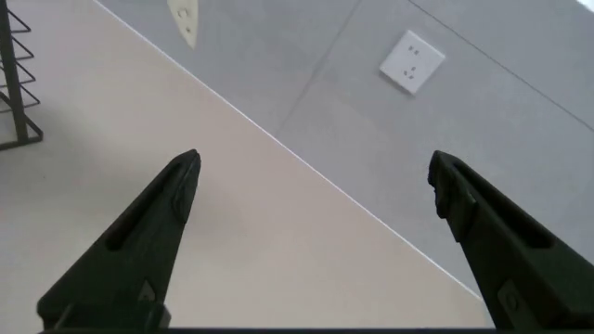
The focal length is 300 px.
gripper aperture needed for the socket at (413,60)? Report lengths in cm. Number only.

8.7

